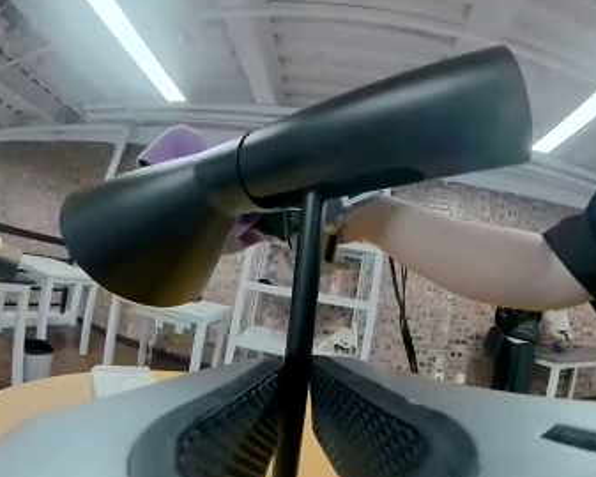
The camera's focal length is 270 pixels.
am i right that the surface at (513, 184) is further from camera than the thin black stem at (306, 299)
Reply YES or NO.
YES
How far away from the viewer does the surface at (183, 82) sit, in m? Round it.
2.53 metres
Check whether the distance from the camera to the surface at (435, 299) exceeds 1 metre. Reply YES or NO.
YES
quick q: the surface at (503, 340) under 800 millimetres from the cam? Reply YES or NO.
NO
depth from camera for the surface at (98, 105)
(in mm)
2483 millimetres
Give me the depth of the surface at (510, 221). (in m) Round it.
2.28 metres
